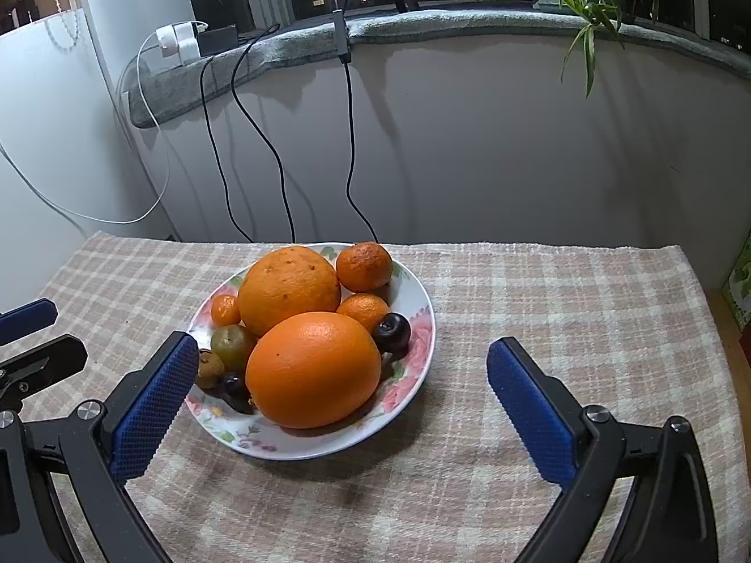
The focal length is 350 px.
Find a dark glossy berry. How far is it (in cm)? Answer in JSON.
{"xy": [392, 334], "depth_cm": 19.8}
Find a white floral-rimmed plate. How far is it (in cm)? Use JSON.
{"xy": [257, 436], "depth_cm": 17.3}
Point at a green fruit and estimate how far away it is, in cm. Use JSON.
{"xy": [231, 341], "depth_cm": 21.9}
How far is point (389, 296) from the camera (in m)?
0.24
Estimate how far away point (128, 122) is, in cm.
54.3
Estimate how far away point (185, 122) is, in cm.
51.4
